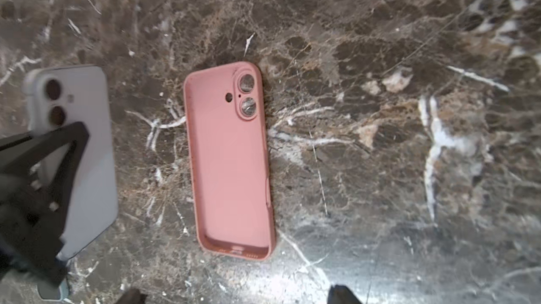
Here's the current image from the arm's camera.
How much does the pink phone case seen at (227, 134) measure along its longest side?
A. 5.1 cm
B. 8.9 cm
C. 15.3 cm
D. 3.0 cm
C
